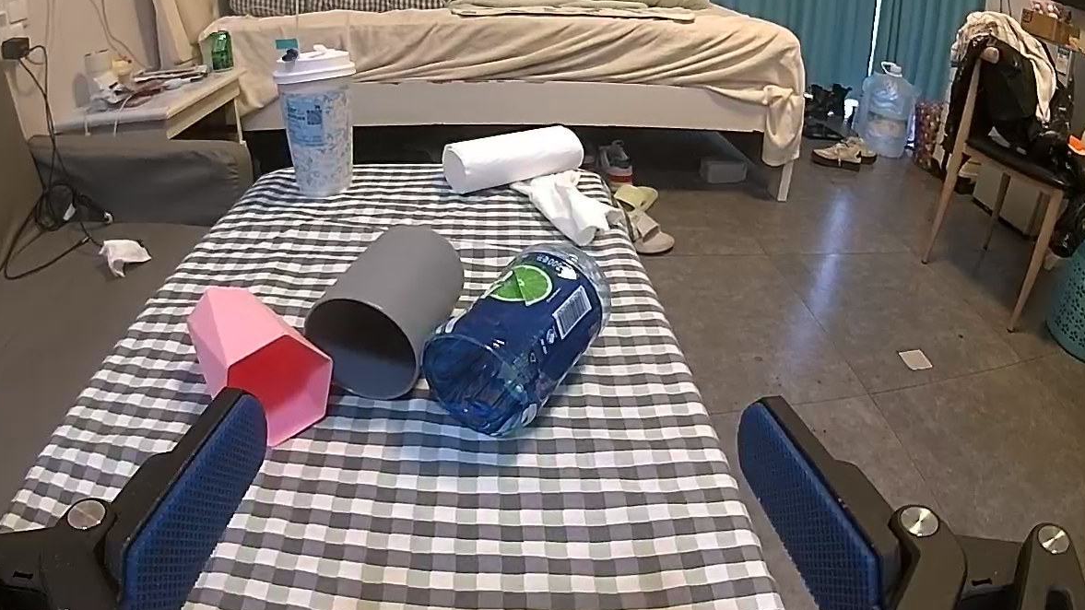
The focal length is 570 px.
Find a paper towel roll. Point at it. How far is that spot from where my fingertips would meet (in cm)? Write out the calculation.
Where the fingertips would meet: at (509, 388), depth ≈ 12.9 cm
Paper towel roll: at (507, 158), depth ≈ 57.5 cm
Ahead = object depth − fingertip depth = 57.5 − 12.9 = 44.6 cm
Right of the fingertips ≈ 0.2 cm
Down from the fingertips ≈ -11.0 cm
Distance = √(ahead² + right² + down²) = √(44.6² + 0.2² + (-11.0)²) = 45.9 cm
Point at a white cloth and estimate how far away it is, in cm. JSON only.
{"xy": [579, 217], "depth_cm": 48.2}
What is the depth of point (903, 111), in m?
2.26
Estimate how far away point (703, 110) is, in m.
1.67
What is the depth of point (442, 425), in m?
0.30
